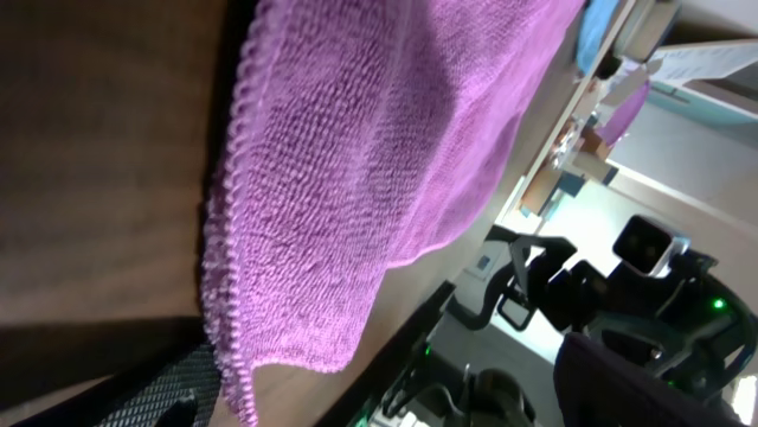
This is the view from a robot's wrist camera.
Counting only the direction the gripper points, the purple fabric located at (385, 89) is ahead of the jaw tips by 2.4cm.
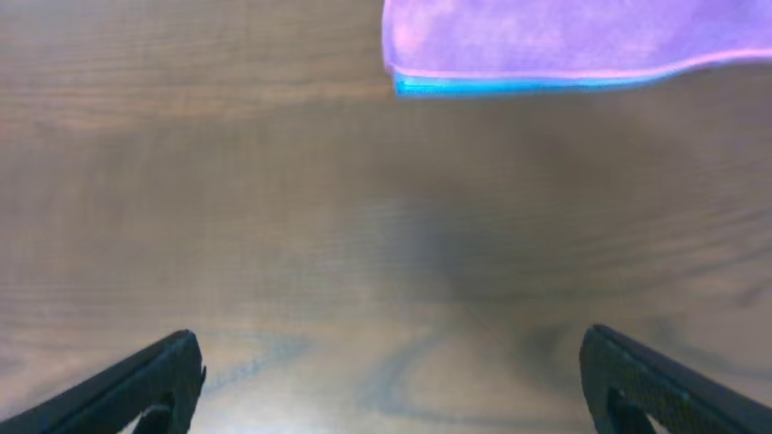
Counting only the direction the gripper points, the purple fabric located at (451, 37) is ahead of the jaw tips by 26.6cm.
